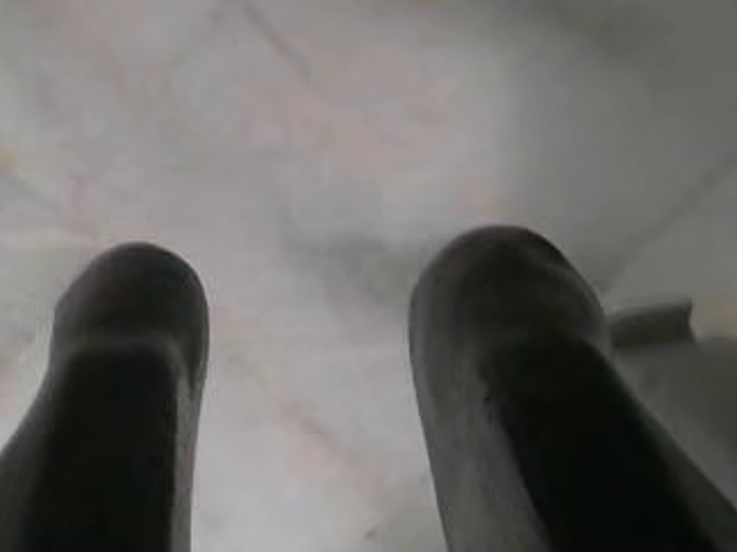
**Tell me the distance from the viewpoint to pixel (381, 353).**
61.9 centimetres.

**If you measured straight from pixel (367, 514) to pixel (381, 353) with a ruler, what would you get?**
11.0 centimetres.

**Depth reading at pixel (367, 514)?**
63.1 centimetres.

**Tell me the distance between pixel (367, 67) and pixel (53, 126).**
21.2 centimetres.

